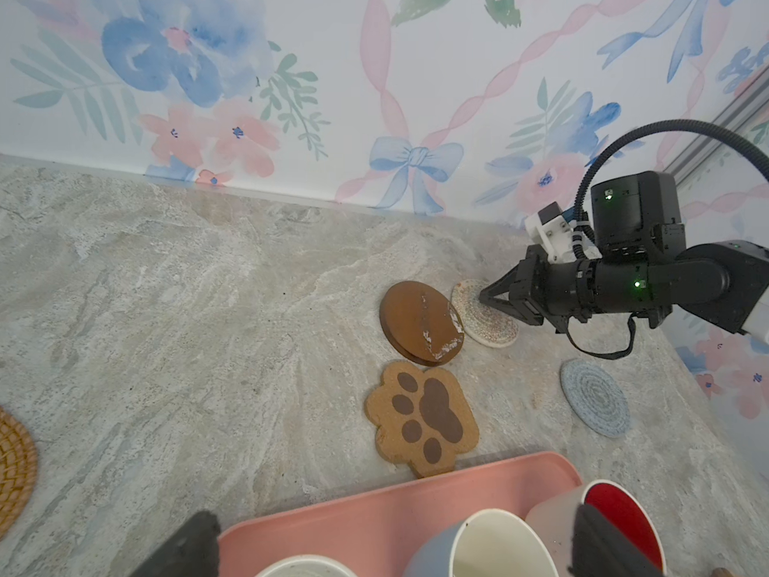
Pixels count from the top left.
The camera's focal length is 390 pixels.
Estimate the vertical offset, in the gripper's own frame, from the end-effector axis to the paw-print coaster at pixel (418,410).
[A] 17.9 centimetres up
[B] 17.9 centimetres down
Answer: [B] 17.9 centimetres down
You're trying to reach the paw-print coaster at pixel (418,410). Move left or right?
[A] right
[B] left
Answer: [A] right
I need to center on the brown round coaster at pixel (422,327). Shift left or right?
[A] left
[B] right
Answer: [B] right
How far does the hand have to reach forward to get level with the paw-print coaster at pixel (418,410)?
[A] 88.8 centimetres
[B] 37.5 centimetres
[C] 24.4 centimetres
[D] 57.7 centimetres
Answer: [C] 24.4 centimetres
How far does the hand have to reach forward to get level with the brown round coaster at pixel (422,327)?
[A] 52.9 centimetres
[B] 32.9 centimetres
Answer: [B] 32.9 centimetres
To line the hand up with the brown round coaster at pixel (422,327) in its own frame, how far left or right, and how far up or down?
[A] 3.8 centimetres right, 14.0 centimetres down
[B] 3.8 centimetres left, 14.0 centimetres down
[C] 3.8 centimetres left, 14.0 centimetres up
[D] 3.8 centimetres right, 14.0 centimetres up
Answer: [A] 3.8 centimetres right, 14.0 centimetres down
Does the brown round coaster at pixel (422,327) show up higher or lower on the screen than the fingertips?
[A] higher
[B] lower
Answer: [A] higher
